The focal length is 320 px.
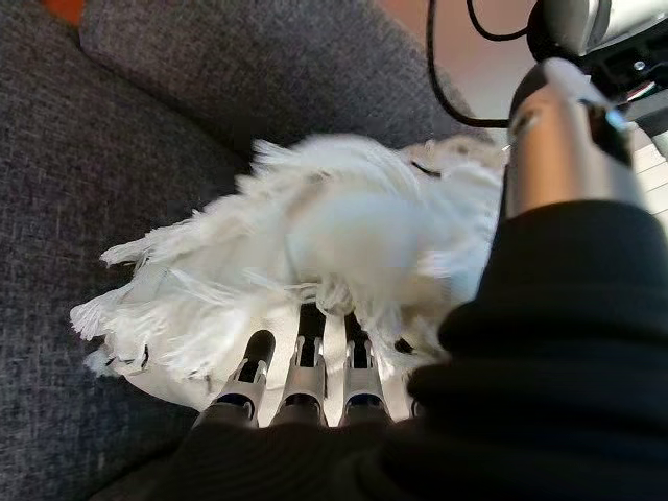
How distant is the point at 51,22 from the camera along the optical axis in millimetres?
313

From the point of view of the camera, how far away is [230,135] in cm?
50.0

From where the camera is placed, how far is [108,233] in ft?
0.88

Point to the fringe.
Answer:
[214,232]

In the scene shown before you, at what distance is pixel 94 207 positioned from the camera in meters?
0.27
